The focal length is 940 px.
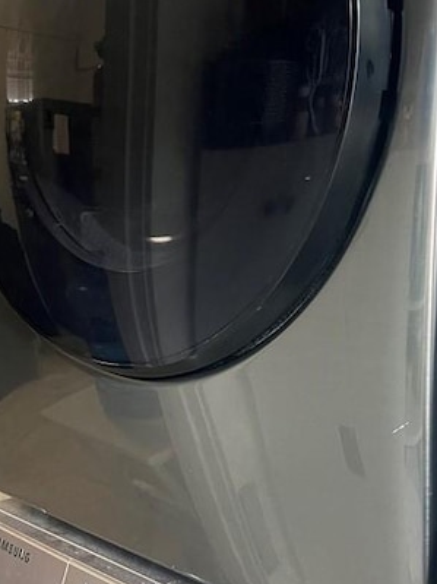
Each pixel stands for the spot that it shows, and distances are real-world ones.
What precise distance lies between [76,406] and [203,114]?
1.23ft

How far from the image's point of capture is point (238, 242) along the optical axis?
79 cm

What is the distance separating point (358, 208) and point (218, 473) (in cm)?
29

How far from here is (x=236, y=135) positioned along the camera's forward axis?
77cm

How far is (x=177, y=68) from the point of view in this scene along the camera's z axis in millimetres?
807

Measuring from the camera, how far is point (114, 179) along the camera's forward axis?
2.87 ft

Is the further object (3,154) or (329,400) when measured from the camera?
(3,154)

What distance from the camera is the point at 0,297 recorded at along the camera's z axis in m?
1.08

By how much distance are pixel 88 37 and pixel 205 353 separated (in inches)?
12.4

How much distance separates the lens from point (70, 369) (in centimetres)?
101

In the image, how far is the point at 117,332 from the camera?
918 mm

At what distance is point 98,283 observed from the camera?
0.92 m

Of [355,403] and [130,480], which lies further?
[130,480]

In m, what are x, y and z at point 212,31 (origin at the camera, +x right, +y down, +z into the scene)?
(0.00, -0.21, 0.78)

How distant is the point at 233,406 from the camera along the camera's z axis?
0.84m

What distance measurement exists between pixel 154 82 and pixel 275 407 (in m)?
0.30

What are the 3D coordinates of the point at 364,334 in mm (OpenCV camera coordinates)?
(115, 33, 737)

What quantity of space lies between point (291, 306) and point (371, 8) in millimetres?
243

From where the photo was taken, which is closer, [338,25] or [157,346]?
[338,25]

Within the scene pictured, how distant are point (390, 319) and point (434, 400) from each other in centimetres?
7

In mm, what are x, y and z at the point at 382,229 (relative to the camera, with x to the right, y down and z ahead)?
(126, -48, 721)
